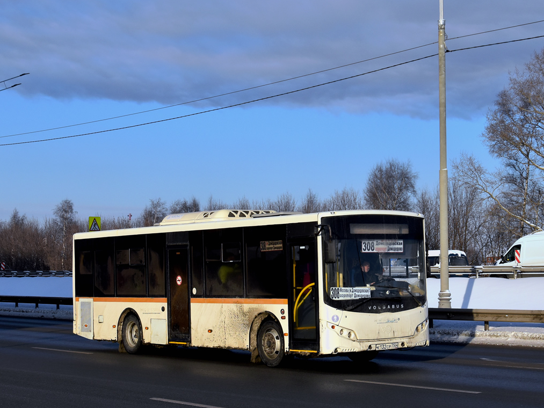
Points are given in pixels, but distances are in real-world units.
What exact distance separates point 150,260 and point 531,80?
3664 centimetres

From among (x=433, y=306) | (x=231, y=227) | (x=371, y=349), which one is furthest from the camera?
(x=433, y=306)

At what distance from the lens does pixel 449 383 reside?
1020 centimetres

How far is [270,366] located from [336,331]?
5.98 ft

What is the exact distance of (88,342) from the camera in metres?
18.8

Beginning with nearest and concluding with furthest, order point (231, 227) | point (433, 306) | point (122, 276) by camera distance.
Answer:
point (231, 227) → point (122, 276) → point (433, 306)

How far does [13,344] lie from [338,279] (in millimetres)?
10538

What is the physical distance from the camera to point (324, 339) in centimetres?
1146

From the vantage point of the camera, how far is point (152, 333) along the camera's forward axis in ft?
49.9

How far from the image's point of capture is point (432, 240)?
232 feet

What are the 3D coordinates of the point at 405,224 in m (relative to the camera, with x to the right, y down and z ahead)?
(2.45, 0.37, 12.55)

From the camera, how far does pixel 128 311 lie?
52.6 ft

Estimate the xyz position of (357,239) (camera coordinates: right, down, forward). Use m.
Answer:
(1.46, 0.61, 11.75)

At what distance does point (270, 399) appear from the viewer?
30.6 ft

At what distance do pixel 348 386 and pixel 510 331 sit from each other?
861cm

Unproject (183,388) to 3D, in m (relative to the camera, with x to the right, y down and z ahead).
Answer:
(-1.34, 2.82, 10.52)

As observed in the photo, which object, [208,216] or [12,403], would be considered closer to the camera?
[12,403]

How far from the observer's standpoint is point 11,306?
3589cm

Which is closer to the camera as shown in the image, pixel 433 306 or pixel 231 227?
pixel 231 227

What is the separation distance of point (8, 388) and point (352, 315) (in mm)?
5576

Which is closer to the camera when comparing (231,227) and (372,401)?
(372,401)

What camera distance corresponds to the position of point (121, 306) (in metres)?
16.2

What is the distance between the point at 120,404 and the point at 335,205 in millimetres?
67373
